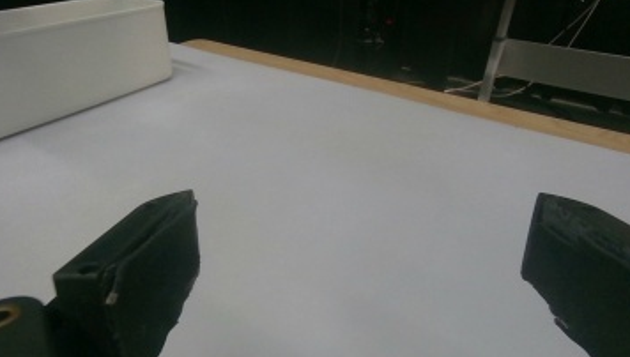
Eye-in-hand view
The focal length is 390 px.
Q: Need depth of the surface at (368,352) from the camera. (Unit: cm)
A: around 19.9 cm
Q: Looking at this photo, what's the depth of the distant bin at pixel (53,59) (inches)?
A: around 15.4 in
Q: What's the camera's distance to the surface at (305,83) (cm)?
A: around 51.1 cm
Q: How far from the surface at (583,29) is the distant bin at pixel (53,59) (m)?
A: around 1.802 m
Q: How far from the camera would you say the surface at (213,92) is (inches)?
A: around 19.0 in
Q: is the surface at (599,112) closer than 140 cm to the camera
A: nope
